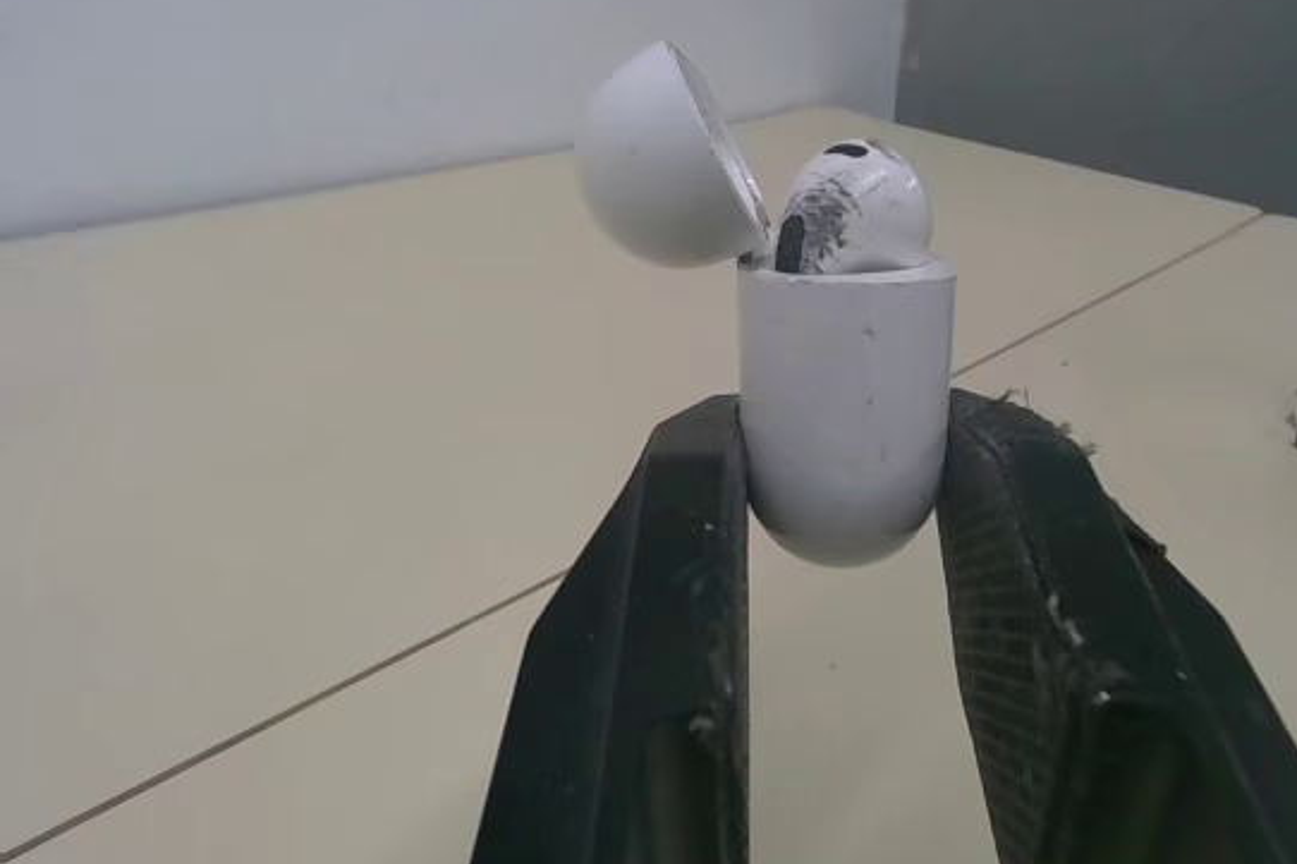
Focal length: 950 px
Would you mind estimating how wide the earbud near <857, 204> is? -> 13 mm
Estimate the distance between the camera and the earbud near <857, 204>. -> 82 mm
